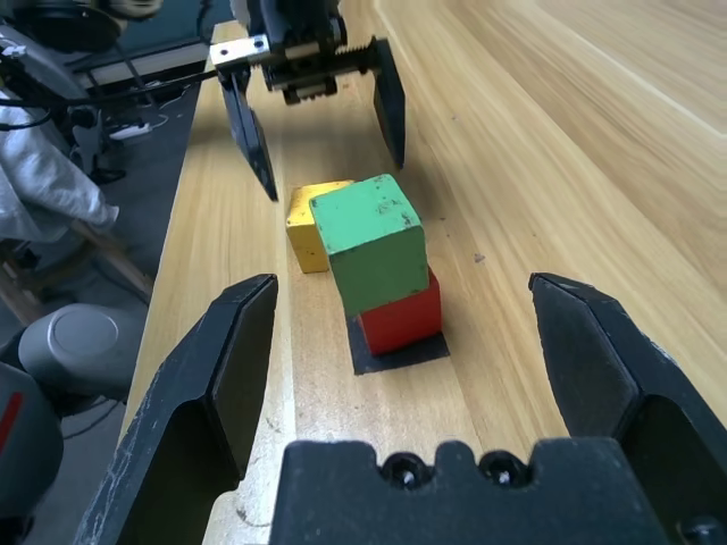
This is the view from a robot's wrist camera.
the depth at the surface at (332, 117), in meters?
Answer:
0.416
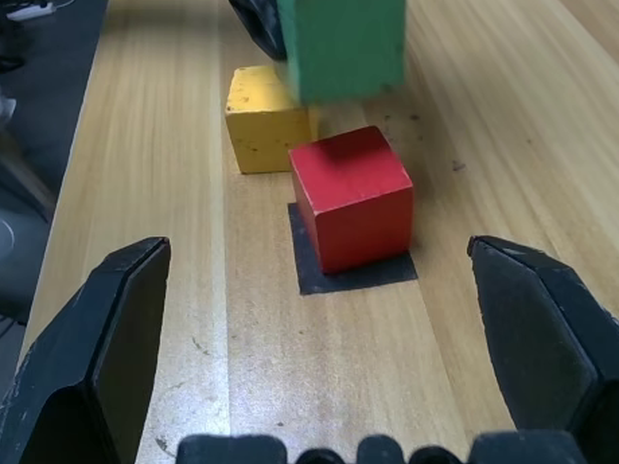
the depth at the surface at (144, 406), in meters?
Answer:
0.099
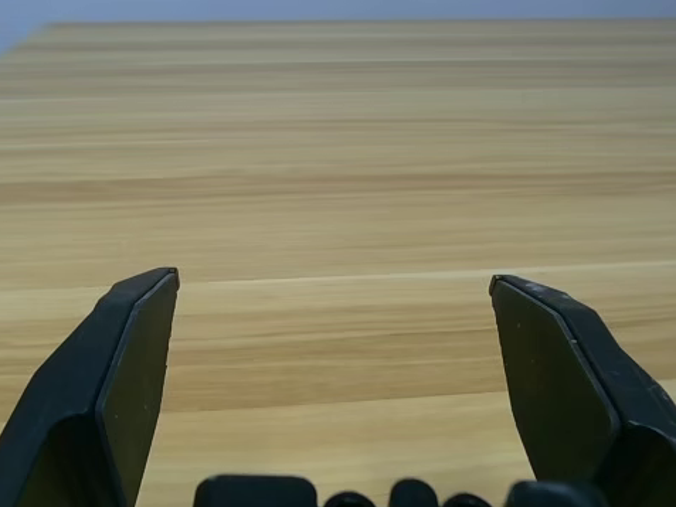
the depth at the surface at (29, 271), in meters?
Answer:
0.293
